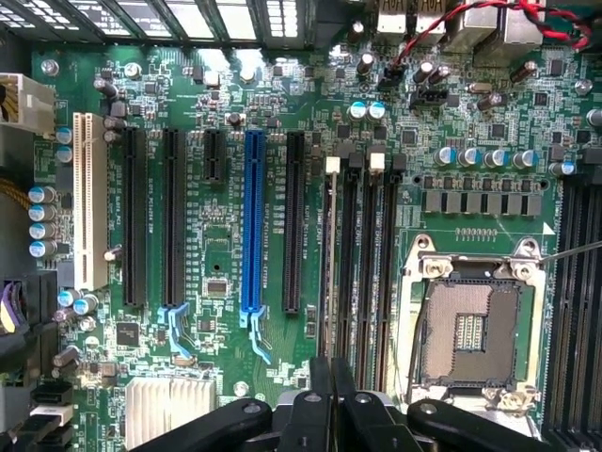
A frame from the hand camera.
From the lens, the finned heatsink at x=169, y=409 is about 193 mm away.
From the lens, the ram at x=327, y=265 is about 193 mm away.
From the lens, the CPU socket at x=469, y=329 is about 196 mm away.
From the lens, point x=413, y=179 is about 192 mm away.
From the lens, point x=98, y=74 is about 187 mm away.
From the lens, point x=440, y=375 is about 197 mm away.
